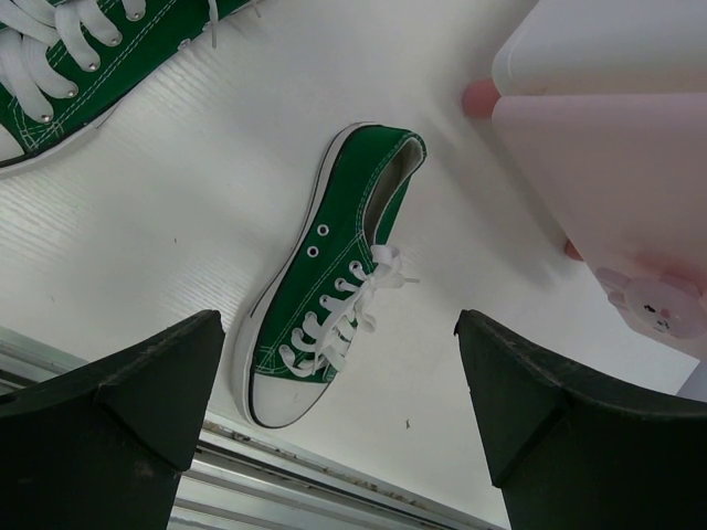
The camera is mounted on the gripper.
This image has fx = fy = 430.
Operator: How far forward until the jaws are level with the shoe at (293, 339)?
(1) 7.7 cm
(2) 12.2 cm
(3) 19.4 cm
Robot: 1
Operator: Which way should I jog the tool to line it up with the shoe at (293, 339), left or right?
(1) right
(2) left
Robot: 2
